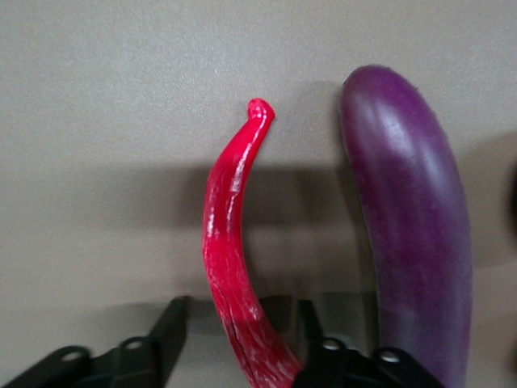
A card covers exactly one half of the image, right or left. Which half must it be if the purple eggplant is hidden?
(a) right
(b) left
=> (a)
If a plate must go to the right of both the red chili pepper at (x=270, y=365) and the purple eggplant in the image, which one must it go beside, the purple eggplant or the red chili pepper at (x=270, y=365)?
(a) the purple eggplant
(b) the red chili pepper
=> (a)
